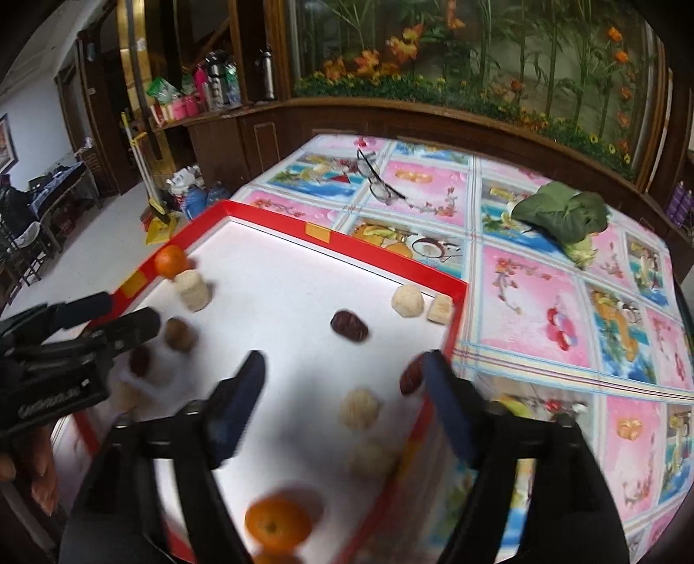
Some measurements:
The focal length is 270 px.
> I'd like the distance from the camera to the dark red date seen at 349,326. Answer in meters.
0.171 meters
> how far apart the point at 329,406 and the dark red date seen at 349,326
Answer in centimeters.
5.3 centimeters
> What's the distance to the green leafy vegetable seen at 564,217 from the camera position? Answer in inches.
8.6 inches
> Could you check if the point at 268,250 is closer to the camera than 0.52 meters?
yes
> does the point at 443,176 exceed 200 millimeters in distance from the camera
yes
